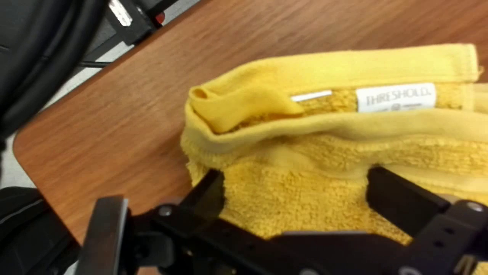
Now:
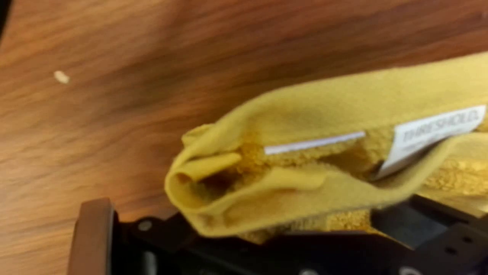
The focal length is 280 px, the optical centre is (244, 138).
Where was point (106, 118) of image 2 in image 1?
hidden
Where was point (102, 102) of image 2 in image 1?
hidden
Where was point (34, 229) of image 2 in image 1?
hidden
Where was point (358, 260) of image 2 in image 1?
on the gripper
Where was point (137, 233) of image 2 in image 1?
on the gripper
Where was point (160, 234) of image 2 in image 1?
on the gripper
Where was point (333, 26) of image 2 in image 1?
out of view
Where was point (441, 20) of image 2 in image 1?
out of view
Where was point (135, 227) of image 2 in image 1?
on the gripper
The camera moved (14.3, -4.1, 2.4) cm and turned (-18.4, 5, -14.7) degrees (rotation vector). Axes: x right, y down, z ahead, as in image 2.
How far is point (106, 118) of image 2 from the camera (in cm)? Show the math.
Same point in image 1: hidden, so can't triangulate
Estimated depth ~ 13.3 cm
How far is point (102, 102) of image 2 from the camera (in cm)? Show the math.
Same point in image 1: hidden, so can't triangulate
Estimated depth ~ 13.0 cm
